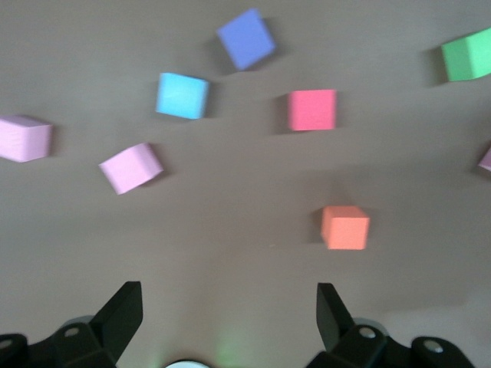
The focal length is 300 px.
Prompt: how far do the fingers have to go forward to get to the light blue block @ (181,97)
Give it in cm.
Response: 30.9

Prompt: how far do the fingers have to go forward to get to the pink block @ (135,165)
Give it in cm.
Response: 33.1

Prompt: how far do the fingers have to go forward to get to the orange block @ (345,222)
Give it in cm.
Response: 33.9

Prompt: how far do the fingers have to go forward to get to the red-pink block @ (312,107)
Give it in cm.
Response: 30.6

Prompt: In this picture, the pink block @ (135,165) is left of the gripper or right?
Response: left

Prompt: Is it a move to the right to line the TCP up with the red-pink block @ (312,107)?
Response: yes

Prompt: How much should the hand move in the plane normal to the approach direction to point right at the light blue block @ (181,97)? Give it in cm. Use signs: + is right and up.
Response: (-9.3, 17.4)

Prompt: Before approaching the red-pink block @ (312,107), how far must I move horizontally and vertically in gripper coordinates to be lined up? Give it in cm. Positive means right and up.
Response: (10.9, 15.8)

